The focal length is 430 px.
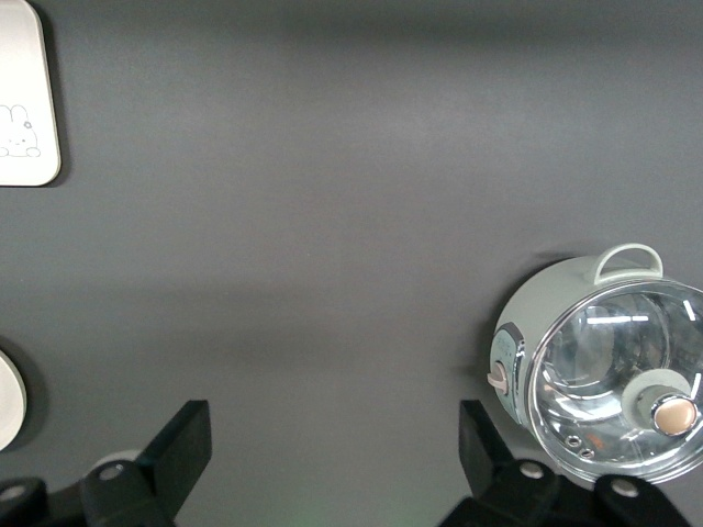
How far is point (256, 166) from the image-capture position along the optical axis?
539 millimetres

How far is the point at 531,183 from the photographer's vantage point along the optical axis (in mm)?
539

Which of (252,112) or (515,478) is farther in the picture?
(252,112)

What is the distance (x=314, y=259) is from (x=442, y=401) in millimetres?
272

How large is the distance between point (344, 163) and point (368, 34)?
0.15 metres

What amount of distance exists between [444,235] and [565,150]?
183 millimetres

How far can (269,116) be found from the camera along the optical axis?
52.6cm

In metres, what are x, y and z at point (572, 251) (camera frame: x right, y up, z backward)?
(0.288, 0.017, -0.557)

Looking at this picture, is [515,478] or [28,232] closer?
[515,478]

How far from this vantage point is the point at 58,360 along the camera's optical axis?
0.60m

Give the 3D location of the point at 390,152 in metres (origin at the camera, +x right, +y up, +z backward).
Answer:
(0.045, 0.142, -0.533)

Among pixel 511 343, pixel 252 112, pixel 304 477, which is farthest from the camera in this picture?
pixel 304 477

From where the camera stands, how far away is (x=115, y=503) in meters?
0.10

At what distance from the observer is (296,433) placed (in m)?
0.62

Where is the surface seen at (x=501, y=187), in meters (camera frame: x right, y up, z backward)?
(0.187, 0.100, -0.541)

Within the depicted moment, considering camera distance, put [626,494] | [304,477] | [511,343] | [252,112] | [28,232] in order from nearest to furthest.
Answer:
[626,494] → [511,343] → [252,112] → [28,232] → [304,477]

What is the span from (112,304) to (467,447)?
0.58m

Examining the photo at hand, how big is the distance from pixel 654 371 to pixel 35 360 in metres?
0.78

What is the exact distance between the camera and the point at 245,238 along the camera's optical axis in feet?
1.83

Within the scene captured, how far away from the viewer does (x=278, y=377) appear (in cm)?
59.9

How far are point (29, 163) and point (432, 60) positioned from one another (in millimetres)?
523

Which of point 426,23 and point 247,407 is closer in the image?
point 426,23

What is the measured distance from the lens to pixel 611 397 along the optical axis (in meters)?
0.52
